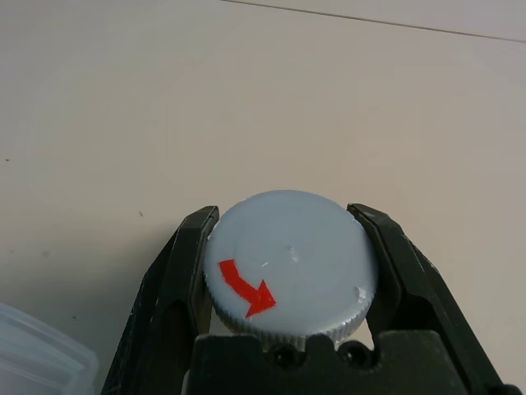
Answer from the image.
distance from the round grey cap located at (292, 262) to the box located at (34, 354)? Reply in plain English. -> Estimated: 105 mm.
open gripper how much for the round grey cap located at (292, 262)? Reply in plain English. -> Probably around 51 mm.
Which is at a greater distance from the camera, the round grey cap located at (292, 262) or the box located at (34, 354)? Reply in plain English. -> The farther one is the box.
